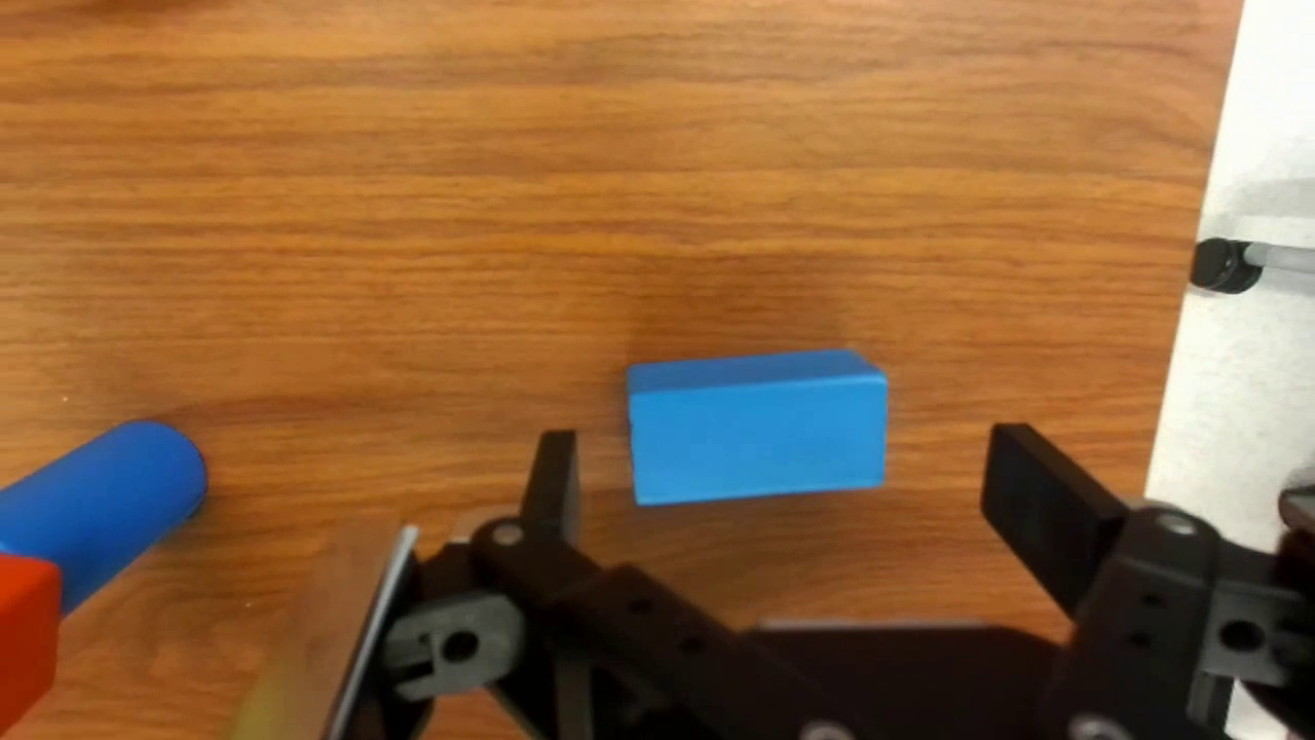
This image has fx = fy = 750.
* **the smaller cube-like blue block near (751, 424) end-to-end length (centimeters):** 5.9
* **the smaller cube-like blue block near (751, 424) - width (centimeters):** 3.5
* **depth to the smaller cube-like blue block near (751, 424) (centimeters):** 17.3
